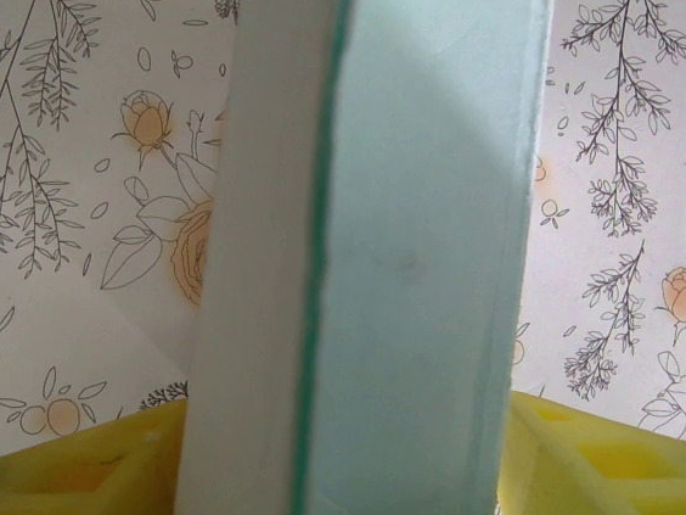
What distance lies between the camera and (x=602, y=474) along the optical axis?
73mm

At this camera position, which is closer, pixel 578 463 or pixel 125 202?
pixel 578 463

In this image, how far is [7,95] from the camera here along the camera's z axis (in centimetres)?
16.1

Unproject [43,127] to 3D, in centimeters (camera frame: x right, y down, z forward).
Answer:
(-10.4, -4.5, 16.1)

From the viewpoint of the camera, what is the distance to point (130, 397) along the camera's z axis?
16.2 cm

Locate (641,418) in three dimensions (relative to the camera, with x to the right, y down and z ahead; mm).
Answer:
(106, 57, 168)

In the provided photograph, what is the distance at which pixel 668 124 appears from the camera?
0.169 meters

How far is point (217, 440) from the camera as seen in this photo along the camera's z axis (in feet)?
0.216

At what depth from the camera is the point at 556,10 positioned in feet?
0.548

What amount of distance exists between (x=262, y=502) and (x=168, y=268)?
0.119 metres

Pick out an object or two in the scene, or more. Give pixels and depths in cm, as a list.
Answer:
- box wall (409, 257): 5.9 cm

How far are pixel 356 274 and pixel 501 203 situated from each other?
0.073 ft

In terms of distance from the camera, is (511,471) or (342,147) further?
(511,471)

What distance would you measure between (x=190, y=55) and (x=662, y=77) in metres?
0.169

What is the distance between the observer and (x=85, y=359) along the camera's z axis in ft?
0.529

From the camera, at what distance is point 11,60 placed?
0.527 feet

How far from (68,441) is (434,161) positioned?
70 mm

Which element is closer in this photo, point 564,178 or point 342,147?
point 342,147
